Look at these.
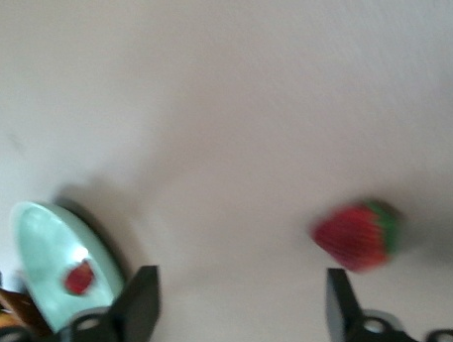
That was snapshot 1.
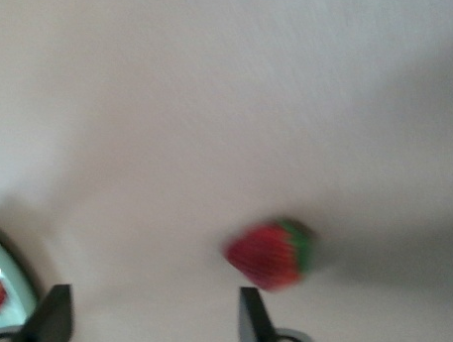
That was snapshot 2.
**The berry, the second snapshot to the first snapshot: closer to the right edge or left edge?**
right edge

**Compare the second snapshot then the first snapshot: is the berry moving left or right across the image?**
right

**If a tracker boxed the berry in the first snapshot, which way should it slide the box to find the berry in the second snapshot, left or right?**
left

